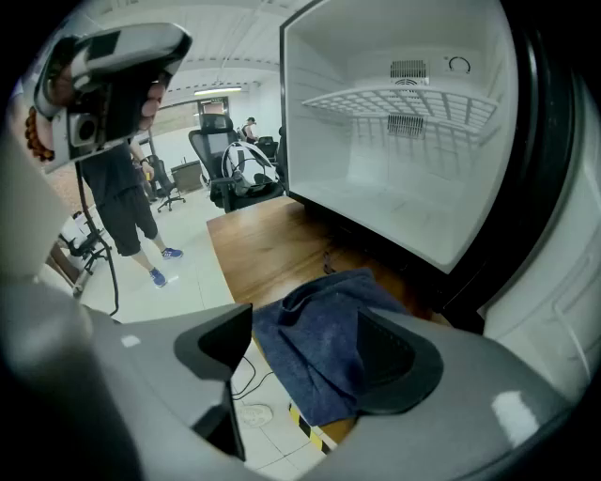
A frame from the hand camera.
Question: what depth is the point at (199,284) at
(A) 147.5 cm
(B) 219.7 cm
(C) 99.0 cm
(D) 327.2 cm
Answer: (C)

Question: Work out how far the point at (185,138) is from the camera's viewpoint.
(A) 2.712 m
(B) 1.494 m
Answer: (A)

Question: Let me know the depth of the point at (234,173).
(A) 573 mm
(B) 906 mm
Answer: (B)

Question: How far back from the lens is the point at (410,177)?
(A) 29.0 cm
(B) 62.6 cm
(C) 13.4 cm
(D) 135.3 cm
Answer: (A)

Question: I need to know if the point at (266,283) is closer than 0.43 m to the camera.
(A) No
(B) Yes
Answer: (B)

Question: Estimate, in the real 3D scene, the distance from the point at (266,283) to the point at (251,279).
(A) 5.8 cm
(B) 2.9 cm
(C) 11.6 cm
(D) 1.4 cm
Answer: (B)

